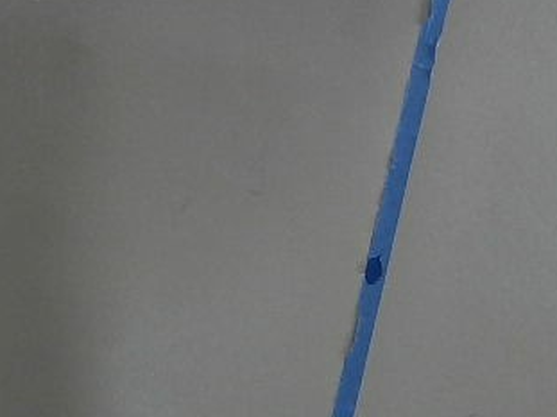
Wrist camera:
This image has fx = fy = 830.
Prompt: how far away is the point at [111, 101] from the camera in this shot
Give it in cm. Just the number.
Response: 36.8

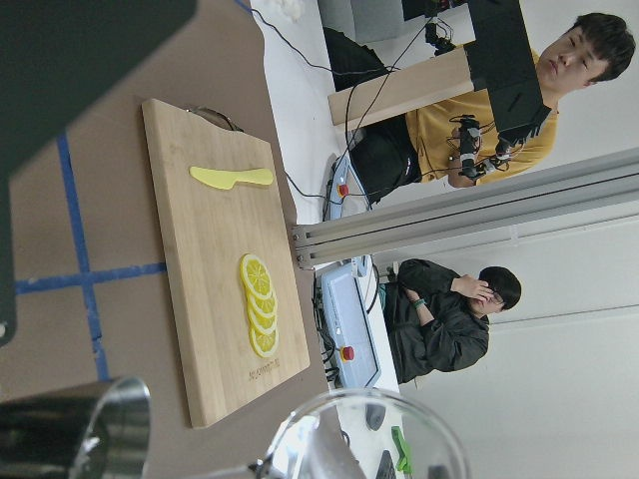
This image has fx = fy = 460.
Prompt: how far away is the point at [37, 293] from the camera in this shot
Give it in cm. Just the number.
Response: 33.2

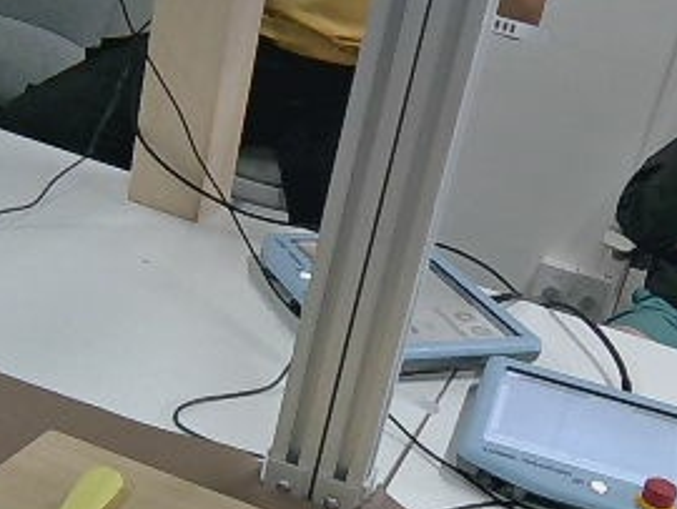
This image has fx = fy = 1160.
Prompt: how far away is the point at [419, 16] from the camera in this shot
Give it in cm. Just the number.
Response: 60.6

